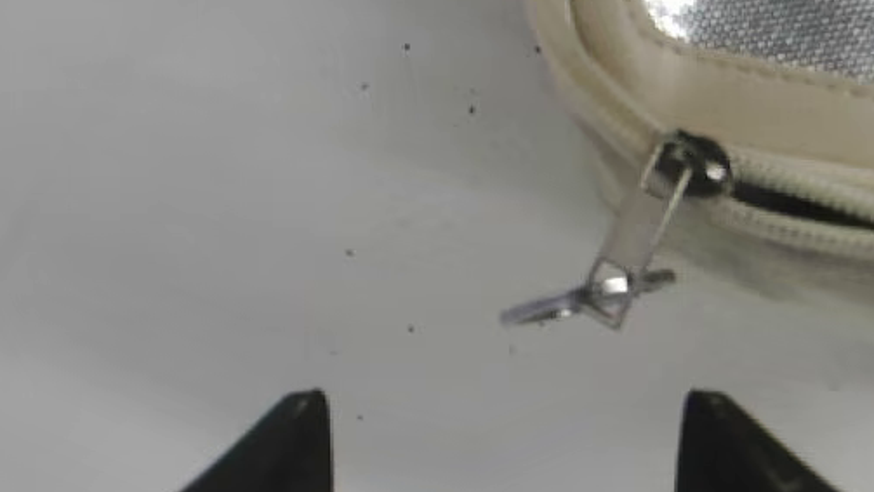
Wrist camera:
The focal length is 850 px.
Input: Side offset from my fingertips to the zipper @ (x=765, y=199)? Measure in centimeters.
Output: Right 4.1 cm
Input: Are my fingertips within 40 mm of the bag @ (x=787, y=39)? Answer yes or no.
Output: No
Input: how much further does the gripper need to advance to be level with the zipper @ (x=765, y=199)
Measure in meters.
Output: 0.024 m
